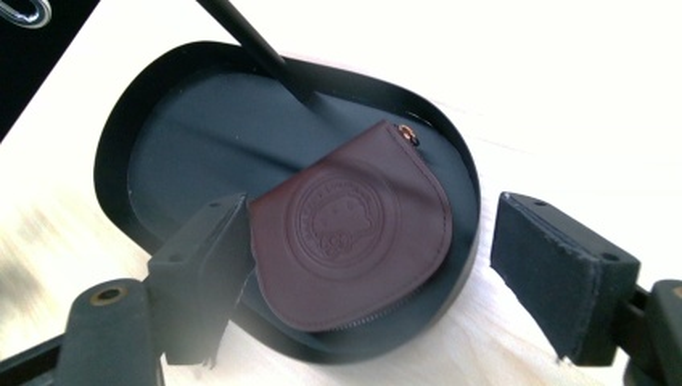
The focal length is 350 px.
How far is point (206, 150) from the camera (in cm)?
27.1
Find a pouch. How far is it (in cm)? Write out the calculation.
Location: (354, 234)
Edge pixels: (261, 291), (438, 180)
Span in the image = √((438 - 261)² + (291 - 180)²) = 209 px
Physical span ≈ 10.6 cm
Depth = focal length × physical span / span in the image = 350 × 10.6 / 209 = 17.8 cm
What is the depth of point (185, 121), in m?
0.291
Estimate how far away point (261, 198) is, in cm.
20.0
